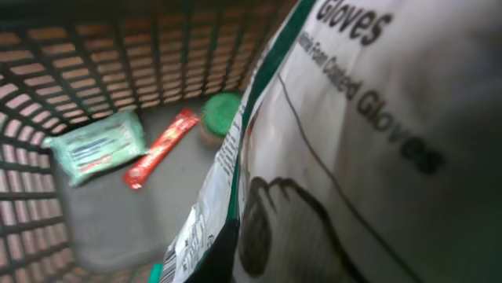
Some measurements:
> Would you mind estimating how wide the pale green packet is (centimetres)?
approx. 7.1 centimeters
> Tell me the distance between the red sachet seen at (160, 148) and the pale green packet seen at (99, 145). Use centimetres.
approx. 8.7 centimeters
